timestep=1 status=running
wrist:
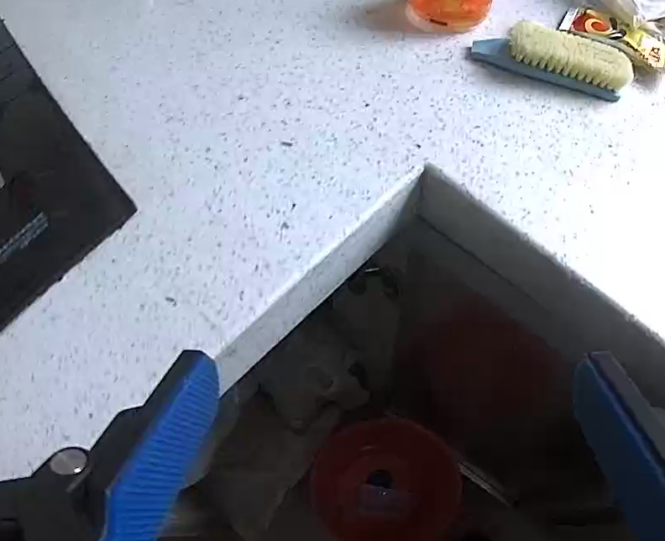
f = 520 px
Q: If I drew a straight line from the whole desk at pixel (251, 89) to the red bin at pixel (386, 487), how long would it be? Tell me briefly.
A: Close to 73.4 cm.
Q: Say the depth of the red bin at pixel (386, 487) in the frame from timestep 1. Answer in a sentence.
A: The red bin at pixel (386, 487) in the frame from timestep 1 sits about 84.3 cm away.
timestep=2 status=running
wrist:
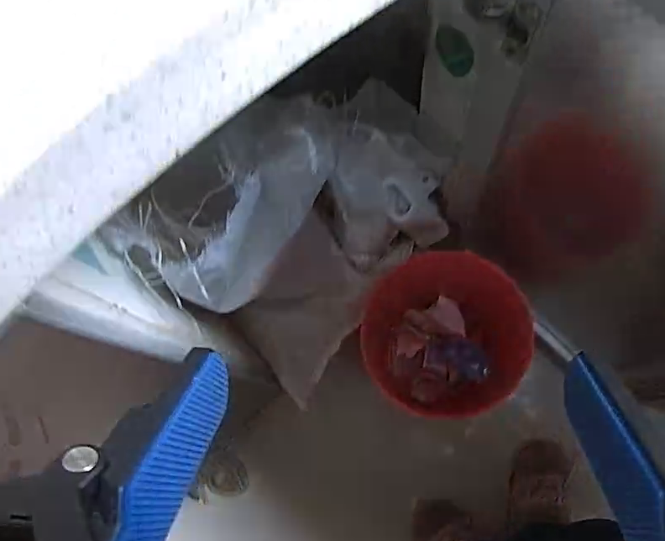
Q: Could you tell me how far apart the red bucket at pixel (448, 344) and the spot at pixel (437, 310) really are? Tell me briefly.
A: Looks like 6.5 cm.
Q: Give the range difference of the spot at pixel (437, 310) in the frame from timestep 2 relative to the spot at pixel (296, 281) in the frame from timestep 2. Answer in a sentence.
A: The spot at pixel (437, 310) in the frame from timestep 2 is farther by 11.3 cm.
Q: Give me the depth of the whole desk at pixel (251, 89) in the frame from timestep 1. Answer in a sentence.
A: Its depth is about 32.2 cm.
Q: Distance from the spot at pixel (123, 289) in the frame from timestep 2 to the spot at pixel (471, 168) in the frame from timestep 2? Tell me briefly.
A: About 39.6 cm apart.
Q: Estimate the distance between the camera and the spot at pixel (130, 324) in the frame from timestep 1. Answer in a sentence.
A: Its depth is about 25.0 cm.
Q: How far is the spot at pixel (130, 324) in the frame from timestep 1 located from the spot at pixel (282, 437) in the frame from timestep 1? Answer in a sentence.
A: It comes to 62.1 cm.
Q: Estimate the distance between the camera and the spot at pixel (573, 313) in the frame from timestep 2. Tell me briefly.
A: Depth: 63.6 cm.
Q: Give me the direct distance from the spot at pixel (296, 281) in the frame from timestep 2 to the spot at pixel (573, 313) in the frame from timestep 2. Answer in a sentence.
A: The distance is about 37.2 cm.
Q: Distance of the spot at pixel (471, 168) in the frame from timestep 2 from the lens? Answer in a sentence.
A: The camera is 56.4 cm from the spot at pixel (471, 168) in the frame from timestep 2.
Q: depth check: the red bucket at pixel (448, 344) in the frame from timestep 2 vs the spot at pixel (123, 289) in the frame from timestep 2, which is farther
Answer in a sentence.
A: My answer is the red bucket at pixel (448, 344) in the frame from timestep 2.
